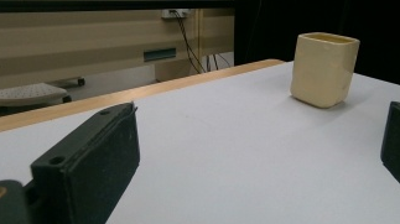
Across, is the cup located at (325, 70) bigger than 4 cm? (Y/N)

Y

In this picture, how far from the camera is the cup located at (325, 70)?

approx. 41.3 cm

